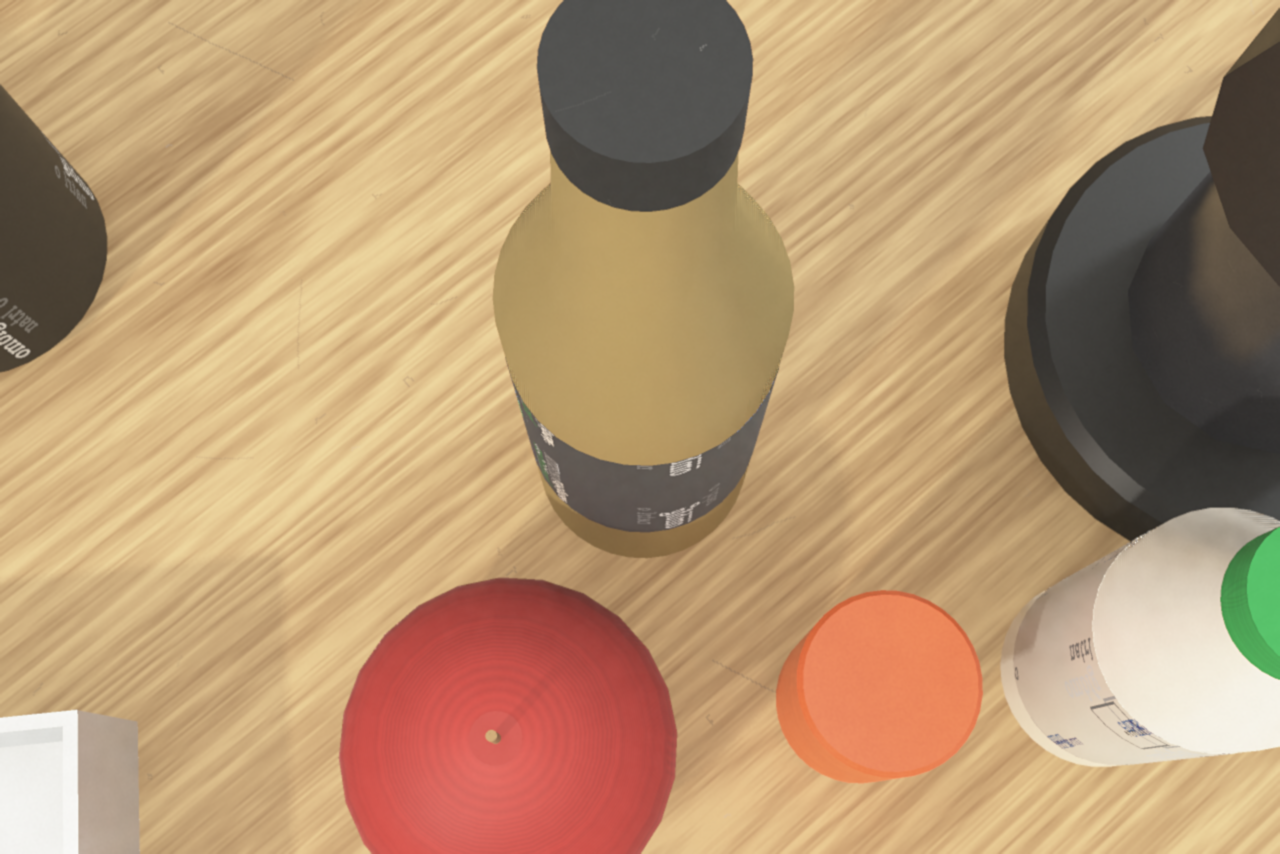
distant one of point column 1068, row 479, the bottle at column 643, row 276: Point column 1068, row 479.
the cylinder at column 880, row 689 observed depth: 35.3 cm.
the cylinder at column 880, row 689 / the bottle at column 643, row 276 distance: 15.1 cm.
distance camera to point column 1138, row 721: 32.4 cm.
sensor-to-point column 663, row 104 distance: 20.4 cm.
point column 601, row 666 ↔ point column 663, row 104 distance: 17.5 cm.
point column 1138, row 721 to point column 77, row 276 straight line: 30.4 cm.
